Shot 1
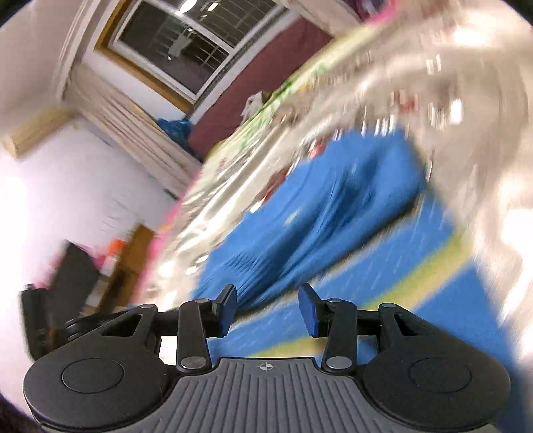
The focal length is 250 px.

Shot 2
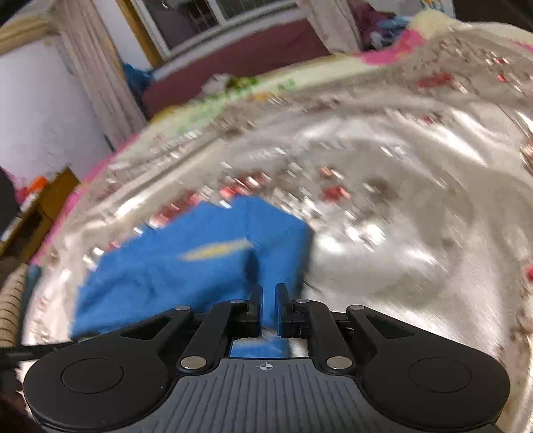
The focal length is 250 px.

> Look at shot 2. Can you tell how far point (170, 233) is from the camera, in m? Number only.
0.34
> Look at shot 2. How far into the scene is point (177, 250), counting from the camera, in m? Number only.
0.30
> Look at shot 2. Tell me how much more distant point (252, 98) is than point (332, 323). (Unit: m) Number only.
0.66
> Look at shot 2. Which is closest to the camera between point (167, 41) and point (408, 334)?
point (408, 334)
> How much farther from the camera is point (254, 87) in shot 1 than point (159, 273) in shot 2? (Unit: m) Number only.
1.50
